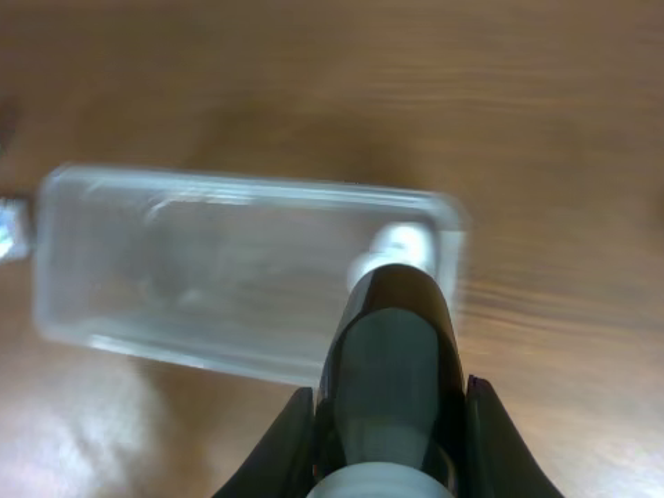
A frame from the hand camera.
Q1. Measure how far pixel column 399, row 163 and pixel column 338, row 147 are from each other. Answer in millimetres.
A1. 57

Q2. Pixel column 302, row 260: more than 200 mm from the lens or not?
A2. yes

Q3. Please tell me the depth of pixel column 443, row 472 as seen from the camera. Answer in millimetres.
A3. 69

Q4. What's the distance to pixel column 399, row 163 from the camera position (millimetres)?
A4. 378

